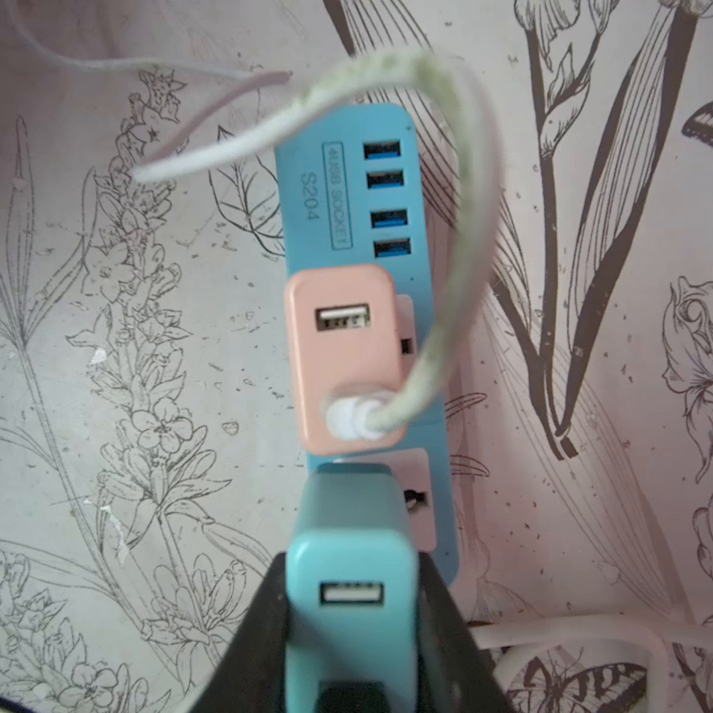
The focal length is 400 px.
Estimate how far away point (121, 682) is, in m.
0.16
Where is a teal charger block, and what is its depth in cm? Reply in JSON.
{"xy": [350, 558], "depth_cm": 7.5}
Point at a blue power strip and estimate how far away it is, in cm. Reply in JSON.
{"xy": [350, 191], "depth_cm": 13.2}
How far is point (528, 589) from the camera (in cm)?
17.3
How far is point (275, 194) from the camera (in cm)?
16.4
